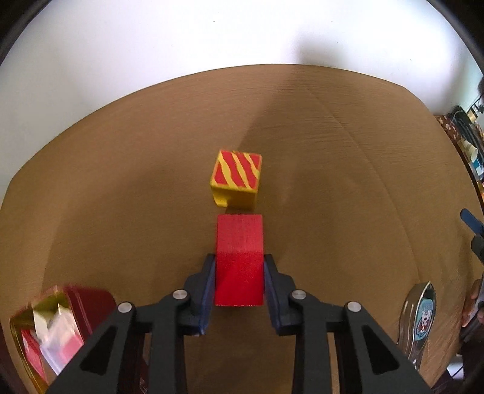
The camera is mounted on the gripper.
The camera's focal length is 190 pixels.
Tell me how wide the red wooden block is. Give it in cm.
about 2.9 centimetres
From this vantage point, how far off is the red wooden block? Give it in cm.
about 11.6 centimetres
Work out how long the red wooden block is. Give it in cm.
about 5.8 centimetres
